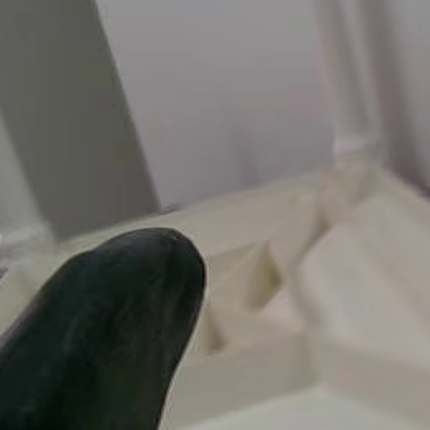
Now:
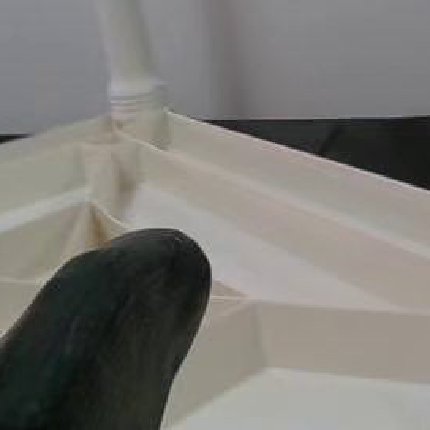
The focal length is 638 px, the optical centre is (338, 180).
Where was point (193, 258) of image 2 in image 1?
on the gripper
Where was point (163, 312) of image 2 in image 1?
on the gripper
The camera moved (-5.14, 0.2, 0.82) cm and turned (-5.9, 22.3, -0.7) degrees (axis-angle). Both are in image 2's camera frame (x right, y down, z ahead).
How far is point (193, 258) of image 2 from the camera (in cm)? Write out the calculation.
Match in image 1: it moves with the camera, so can't triangulate
Depth ≈ 9.3 cm
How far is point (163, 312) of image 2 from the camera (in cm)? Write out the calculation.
Match in image 1: it moves with the camera, so can't triangulate
Depth ≈ 8.3 cm
